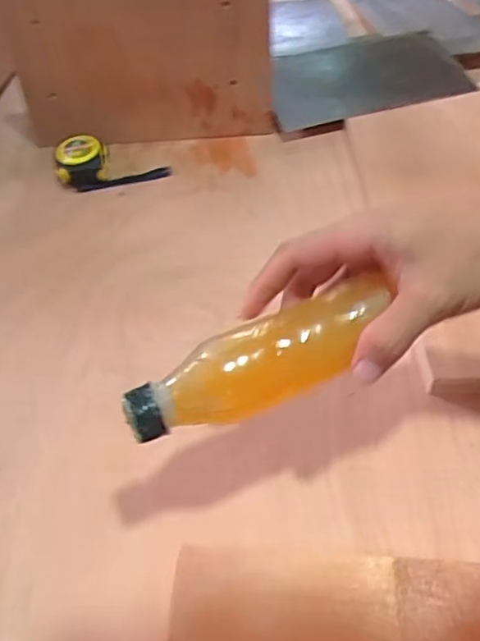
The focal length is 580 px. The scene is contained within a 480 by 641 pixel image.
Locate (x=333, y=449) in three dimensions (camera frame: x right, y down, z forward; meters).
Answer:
(0.074, 0.101, 0.469)

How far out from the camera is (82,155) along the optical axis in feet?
2.33

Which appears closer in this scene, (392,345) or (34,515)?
(392,345)

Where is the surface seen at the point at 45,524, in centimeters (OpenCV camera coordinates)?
(-14.7, 15.4, 44.5)

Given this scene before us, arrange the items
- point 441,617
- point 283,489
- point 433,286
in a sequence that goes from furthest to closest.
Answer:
point 283,489 → point 441,617 → point 433,286

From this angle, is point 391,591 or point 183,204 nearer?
point 391,591

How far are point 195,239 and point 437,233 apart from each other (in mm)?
384

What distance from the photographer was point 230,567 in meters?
0.40

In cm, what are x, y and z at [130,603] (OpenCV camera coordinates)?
(-7.2, 18.5, 39.1)

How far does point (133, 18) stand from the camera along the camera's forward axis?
65.6 centimetres

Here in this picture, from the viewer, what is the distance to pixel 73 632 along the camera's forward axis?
38.9 cm

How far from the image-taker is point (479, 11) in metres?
0.95

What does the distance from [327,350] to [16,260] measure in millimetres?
445

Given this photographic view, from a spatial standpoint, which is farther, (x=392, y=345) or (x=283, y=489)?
(x=283, y=489)

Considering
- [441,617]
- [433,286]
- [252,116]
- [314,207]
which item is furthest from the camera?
[252,116]

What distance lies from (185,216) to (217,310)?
16.1 cm

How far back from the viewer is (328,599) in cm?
38.0

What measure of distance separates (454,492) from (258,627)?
175 millimetres

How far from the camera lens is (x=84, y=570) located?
413 millimetres

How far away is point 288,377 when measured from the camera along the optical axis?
0.33m

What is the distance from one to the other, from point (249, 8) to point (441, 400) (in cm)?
49.8

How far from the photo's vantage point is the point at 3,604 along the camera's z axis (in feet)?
1.33

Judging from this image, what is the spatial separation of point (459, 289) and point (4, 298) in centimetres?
46.6
